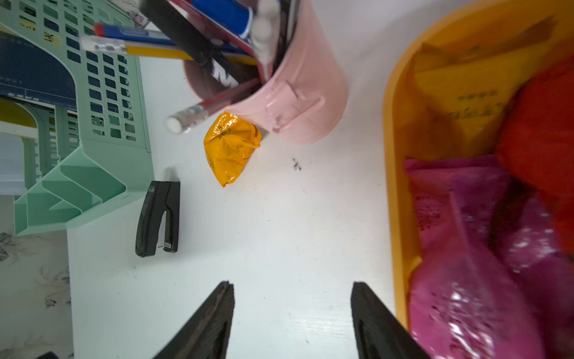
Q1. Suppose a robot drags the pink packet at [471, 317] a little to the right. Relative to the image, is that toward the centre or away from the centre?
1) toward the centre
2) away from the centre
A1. 2

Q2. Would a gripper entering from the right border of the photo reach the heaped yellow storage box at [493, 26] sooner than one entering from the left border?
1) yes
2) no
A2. 1

